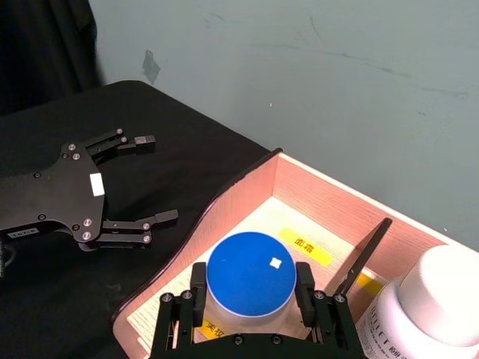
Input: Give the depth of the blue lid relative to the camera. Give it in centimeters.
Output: ~15.3 cm
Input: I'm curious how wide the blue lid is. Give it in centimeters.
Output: ~4.6 cm
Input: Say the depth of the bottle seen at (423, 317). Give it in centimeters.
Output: ~12.3 cm
